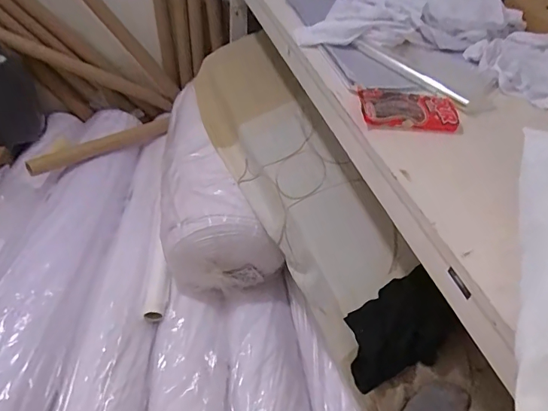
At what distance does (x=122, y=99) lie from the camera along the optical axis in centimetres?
250.4

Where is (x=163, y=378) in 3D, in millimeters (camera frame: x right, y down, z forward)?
(-300, 470, 1173)

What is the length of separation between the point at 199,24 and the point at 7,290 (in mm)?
1265

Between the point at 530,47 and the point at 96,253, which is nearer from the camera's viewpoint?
the point at 530,47

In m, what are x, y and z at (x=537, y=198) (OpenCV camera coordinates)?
(0.316, -0.009, 0.517)

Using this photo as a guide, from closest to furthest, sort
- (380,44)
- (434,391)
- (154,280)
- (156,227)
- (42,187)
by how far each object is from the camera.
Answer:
(434,391) → (380,44) → (154,280) → (156,227) → (42,187)

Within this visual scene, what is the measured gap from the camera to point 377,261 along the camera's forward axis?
93.6cm

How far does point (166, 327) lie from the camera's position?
127.3 centimetres

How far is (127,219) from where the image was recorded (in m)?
1.645

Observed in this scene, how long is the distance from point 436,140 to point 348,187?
303 mm

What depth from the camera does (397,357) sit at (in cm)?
81.2

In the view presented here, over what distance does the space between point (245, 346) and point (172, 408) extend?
0.818ft

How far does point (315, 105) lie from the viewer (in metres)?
1.077

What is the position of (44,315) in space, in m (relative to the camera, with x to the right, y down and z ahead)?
(-0.659, 0.316, 1.236)

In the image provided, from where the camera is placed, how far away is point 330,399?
1145mm

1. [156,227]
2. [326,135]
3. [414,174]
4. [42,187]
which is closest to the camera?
[414,174]

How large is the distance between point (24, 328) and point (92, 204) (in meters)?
0.469

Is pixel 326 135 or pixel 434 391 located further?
pixel 326 135

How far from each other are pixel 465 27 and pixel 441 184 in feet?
1.881

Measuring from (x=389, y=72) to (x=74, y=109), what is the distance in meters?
2.148

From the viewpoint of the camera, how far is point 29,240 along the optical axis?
1.470 metres

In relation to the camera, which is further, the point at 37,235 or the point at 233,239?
the point at 37,235

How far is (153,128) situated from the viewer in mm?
1913
